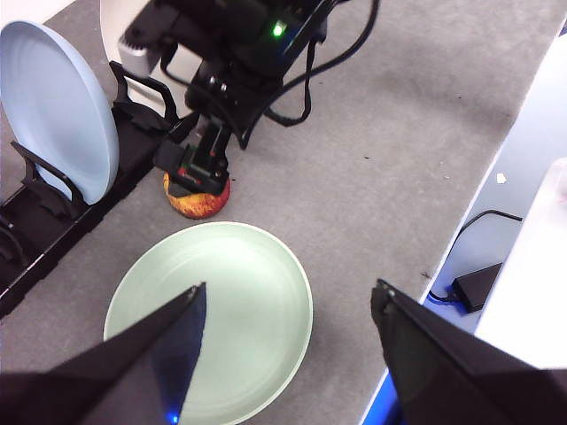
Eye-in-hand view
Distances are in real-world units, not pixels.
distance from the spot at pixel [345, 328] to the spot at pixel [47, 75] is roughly 0.42 m
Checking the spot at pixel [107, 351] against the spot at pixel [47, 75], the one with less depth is the spot at pixel [107, 351].
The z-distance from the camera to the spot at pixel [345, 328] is 0.39 m.
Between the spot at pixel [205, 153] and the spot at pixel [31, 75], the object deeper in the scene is the spot at pixel [31, 75].
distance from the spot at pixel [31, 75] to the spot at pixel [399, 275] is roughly 0.46 m
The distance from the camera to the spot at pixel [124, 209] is 0.49 m.
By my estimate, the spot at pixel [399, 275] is 0.41 m from the camera.
